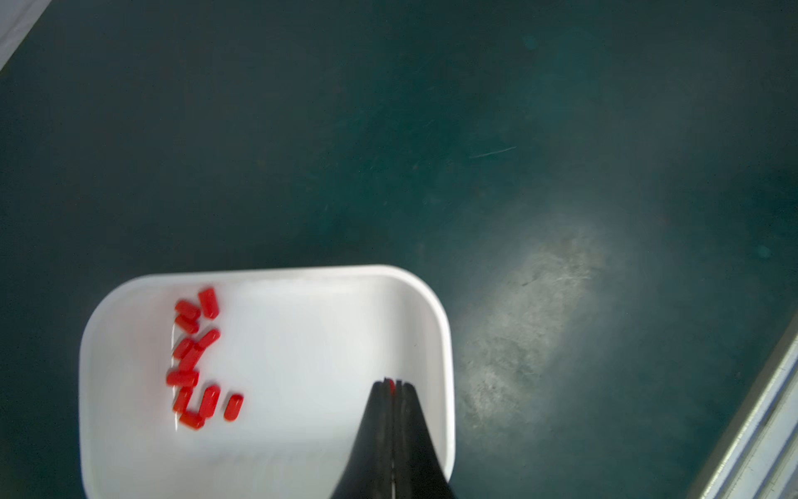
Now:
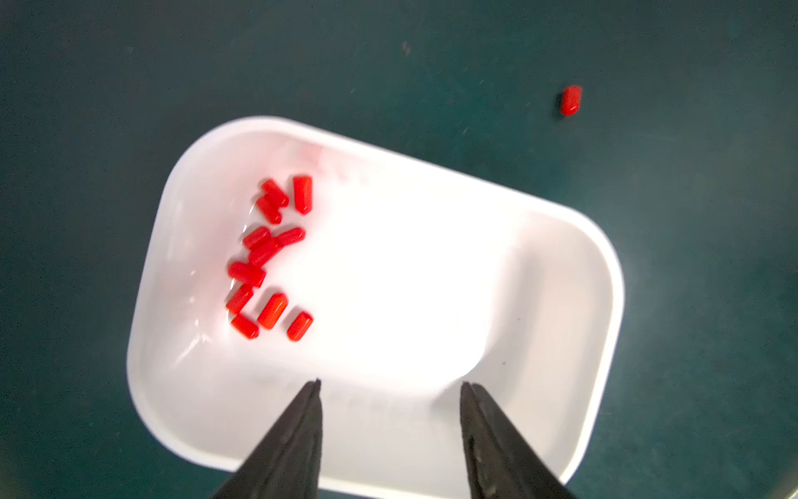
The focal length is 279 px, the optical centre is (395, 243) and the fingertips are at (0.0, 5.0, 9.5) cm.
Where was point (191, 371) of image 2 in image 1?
[154, 470]
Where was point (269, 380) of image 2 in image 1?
[220, 457]
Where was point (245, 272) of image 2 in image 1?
[181, 378]
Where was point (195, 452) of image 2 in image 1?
out of view
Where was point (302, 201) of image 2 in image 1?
[210, 308]
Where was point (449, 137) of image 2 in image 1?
[314, 217]
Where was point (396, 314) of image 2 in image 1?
[312, 372]
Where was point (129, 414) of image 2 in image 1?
out of view
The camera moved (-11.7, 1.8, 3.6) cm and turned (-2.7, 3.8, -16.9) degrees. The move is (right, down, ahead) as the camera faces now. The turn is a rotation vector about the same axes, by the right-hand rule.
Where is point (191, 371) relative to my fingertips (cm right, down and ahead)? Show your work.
Match in image 1: (154, 470)
Lens distortion: small
With the camera's turn undone = (154, 470) rotated by (2.7, -3.8, 16.9) degrees = (71, 380)
Shift in x = 71 - 191 = -120 px
Pixels from centre = 71 - 395 = -324 px
Depth = (focal length * move right - pixels from centre * move ahead) / shift = (279 * (-11.7) - (-324) * 3.6) / (-120) = (-3264.3 - (-1166.4)) / (-120) = -2097.9 / (-120) = 17.5 cm
Right of the camera: about -12.8 cm
Down from the camera: about 7.5 cm
Offset = (right, down, depth) - fingertips = (-12.8, 7.5, 17.5) - (0.0, 5.0, 9.5) = (-12.8, 2.5, 8.0) cm
Between the fingers? no
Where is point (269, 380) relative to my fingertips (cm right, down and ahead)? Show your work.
Match in image 1: (220, 457)
Lens distortion: small
With the camera's turn undone = (220, 457) rotated by (2.7, -3.8, 16.9) degrees = (144, 384)
Shift in x = 144 - 269 = -125 px
Pixels from centre = 144 - 395 = -251 px
Depth = (focal length * move right - pixels from centre * move ahead) / shift = (279 * (-11.7) - (-251) * 3.6) / (-125) = (-3264.3 - (-903.6)) / (-125) = -2360.7 / (-125) = 18.9 cm
Right of the camera: about -8.5 cm
Down from the camera: about 8.7 cm
Offset = (right, down, depth) - fingertips = (-8.5, 8.7, 18.9) - (0.0, 5.0, 9.5) = (-8.5, 3.7, 9.4) cm
Between the fingers? no
